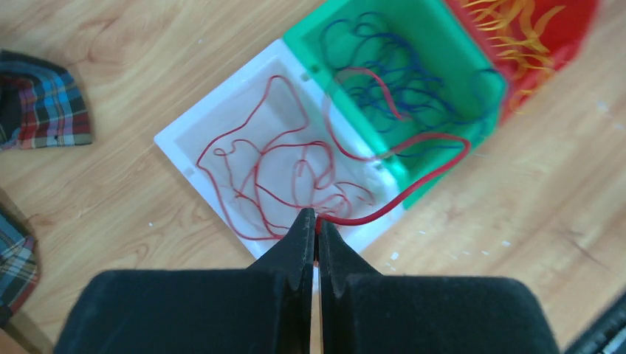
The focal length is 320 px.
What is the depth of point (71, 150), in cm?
29.3
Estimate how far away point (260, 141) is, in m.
0.310
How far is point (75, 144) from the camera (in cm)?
28.0
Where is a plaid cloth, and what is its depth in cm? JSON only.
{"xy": [44, 118], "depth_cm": 28.1}
